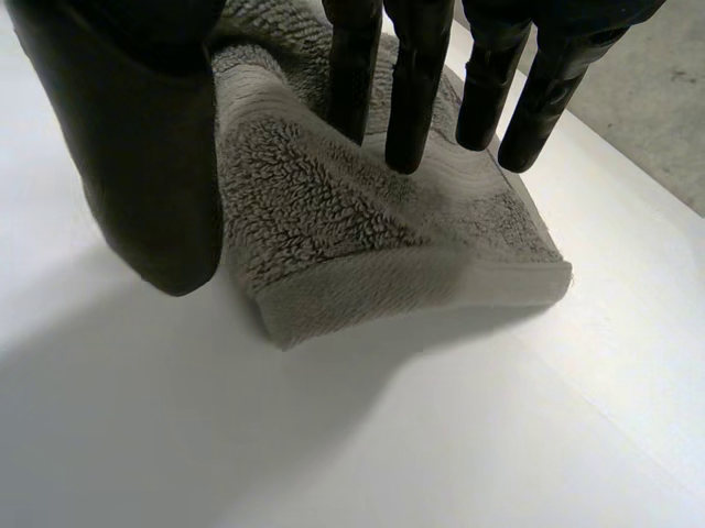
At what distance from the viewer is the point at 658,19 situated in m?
0.530

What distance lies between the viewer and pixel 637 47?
1.807ft

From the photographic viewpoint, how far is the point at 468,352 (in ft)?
0.860

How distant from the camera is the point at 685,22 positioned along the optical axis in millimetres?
519

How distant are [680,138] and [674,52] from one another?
0.108 m

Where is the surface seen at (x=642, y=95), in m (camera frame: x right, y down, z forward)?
(0.389, -0.219, 0.568)

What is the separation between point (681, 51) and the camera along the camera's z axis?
0.531 metres

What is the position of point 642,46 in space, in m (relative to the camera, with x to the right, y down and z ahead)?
(0.375, -0.273, 0.548)

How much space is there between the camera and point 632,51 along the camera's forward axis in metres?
0.555

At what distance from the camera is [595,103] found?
0.599 metres

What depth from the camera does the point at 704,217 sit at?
0.588m

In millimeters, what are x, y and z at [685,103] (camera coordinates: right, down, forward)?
(431, -200, 549)

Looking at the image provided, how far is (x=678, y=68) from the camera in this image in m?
0.540
